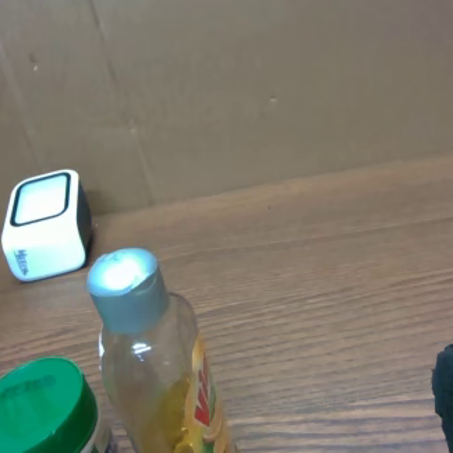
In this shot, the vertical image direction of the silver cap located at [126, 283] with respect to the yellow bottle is up.
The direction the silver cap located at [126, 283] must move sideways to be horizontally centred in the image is right.
